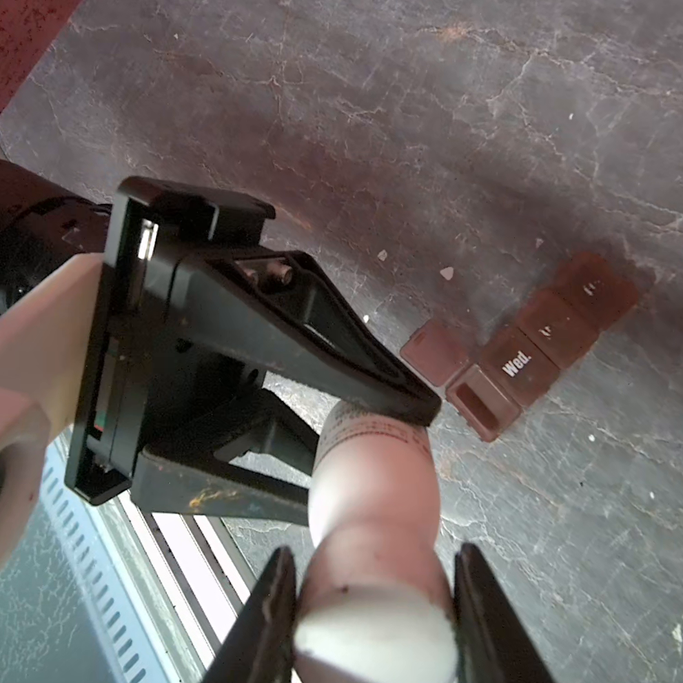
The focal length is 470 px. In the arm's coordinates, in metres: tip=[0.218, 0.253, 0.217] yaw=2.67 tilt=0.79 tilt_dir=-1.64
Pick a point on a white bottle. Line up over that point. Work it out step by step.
White bottle: at (375, 635)
Where the gripper would land: (361, 578)
Error right in the image ≈ 0.006 m
Error up in the image ≈ -0.007 m
Image right, in the arm's axes = (cos(yaw), sin(yaw)) = (cos(2.67), sin(2.67)) = (-0.891, 0.454)
Image up, in the arm's axes = (-sin(yaw), cos(yaw)) = (-0.454, -0.891)
Move = error right × image right + error up × image up = 0.006 × (-0.891, 0.454) + (-0.007) × (-0.454, -0.891) = (-0.002, 0.009) m
Target = tip + move = (0.218, 0.253) + (-0.002, 0.009) = (0.216, 0.262) m
Length of the move = √((-0.002)² + 0.009²) = 0.009 m
Lined up to begin with (within 0.02 m)? 0.009 < 0.02, so yes
